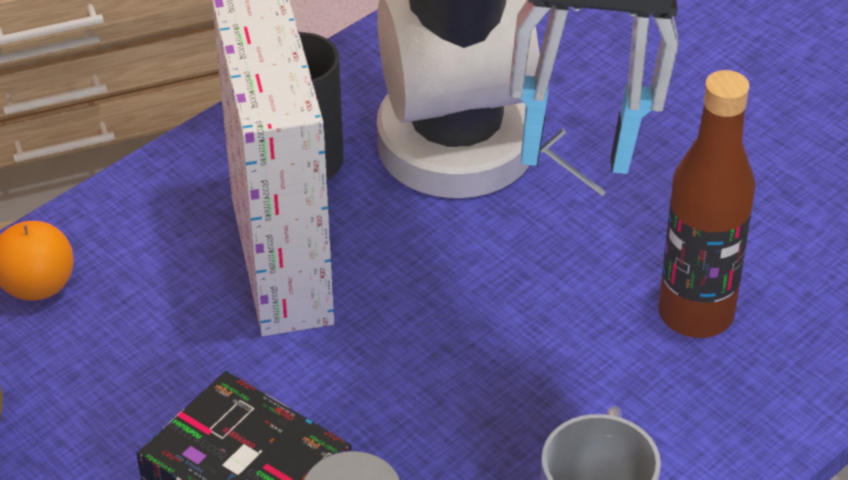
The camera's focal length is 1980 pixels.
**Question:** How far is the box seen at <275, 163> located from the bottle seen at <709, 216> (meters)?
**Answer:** 0.32

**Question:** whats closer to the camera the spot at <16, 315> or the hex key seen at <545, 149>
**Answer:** hex key seen at <545, 149>

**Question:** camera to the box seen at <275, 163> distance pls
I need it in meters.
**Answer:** 1.40

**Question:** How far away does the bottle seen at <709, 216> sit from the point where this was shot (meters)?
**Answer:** 1.43

